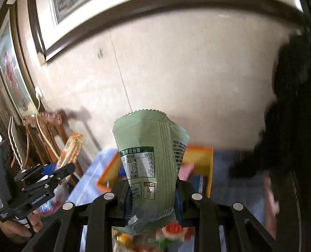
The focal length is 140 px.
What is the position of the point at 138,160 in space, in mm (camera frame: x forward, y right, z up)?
(91, -11, -23)

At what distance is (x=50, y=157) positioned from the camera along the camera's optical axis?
0.729 metres

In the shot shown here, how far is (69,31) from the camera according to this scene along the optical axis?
0.352 metres

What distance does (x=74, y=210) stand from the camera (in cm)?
5.7

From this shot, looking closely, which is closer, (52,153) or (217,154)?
(217,154)

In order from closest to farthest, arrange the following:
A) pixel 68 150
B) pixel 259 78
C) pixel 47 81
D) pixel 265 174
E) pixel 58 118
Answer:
pixel 68 150
pixel 259 78
pixel 265 174
pixel 58 118
pixel 47 81

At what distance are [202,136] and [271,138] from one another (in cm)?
24.7

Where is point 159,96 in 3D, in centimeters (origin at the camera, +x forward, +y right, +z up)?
(44.5, 1.4, 9.5)

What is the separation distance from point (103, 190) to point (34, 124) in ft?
2.226

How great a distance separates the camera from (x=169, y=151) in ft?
0.321

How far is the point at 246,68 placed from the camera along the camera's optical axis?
299 mm

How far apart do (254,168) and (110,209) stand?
18.89 inches

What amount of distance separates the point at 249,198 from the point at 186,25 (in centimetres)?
55.6

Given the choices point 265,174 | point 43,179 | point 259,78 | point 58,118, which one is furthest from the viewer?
point 58,118

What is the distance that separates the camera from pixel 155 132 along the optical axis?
3.84 inches

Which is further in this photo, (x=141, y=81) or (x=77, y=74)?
(x=77, y=74)

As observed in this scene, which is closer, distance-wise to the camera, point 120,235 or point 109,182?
point 120,235

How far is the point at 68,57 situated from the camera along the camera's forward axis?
1.459ft

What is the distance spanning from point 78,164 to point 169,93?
0.554 m

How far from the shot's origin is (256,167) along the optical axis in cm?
35.9

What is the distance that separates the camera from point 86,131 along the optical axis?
0.694 meters

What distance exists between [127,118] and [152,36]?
0.341 meters

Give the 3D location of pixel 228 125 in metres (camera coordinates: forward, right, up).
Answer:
(0.418, 0.244, 0.006)
